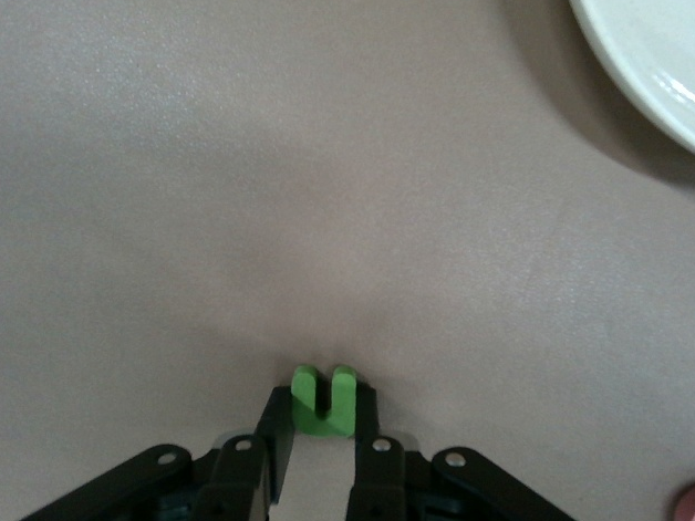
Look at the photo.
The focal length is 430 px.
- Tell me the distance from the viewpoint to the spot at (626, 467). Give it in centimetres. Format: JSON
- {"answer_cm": 15.6}
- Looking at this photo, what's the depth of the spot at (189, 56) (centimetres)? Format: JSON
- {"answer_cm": 14.3}
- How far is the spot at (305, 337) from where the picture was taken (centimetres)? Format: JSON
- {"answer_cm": 15.2}
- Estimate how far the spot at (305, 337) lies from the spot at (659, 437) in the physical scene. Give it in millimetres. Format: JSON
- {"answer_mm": 134}
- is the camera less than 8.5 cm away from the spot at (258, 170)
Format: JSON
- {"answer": false}
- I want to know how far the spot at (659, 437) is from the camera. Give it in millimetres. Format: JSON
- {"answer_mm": 154}
